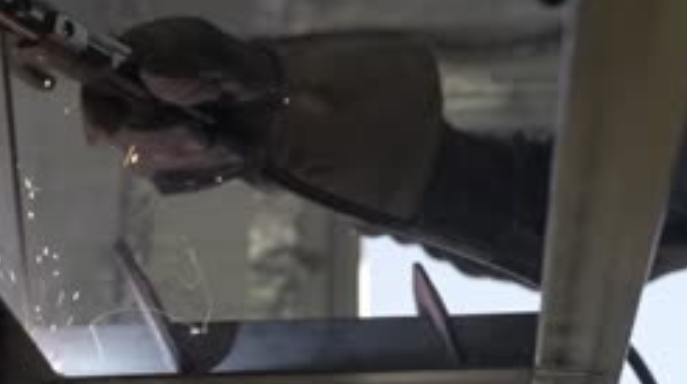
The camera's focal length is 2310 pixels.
<question>Depth to the surface at column 436, row 334, please. Use meters. Tell me briefly.</question>
<answer>It's roughly 1.58m from the lens.</answer>
<question>i need the depth for the brown leather glove @ column 279, row 116
Use meters. Tell me briefly.</question>
<answer>1.64m from the camera.</answer>
<question>In terms of depth, which comes first from the camera: the surface at column 88, row 208 or the surface at column 657, row 85? Tell me briefly.</question>
<answer>Pretty sure it's the surface at column 657, row 85.</answer>
<question>How far away does the surface at column 461, row 360 sit from the point where this was shot? Use meters. Tell me briefly.</question>
<answer>Around 1.54m.</answer>
<question>how far between the brown leather glove @ column 279, row 116 and the surface at column 461, row 360
Use meters. Tell me briefly.</question>
<answer>About 0.23m, straight-line.</answer>
